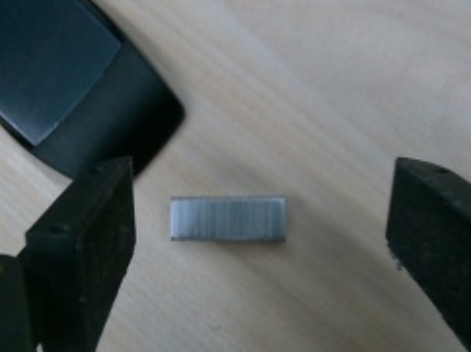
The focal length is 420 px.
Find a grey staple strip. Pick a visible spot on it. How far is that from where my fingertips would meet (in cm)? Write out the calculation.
Where the fingertips would meet: pixel (258, 183), depth ≈ 11.2 cm
Grey staple strip: pixel (209, 218), depth ≈ 12.3 cm
Ahead = object depth - fingertip depth = 12.3 - 11.2 = 1.1 cm
Right of the fingertips ≈ -1.3 cm
Down from the fingertips ≈ 1.1 cm
Total distance = sqrt(ahead^2 + right^2 + down^2) = sqrt(1.1^2 + (-1.3)^2 + 1.1^2) = 2.0 cm
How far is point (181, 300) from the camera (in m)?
0.13
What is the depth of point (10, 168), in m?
0.15
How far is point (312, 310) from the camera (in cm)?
12.7
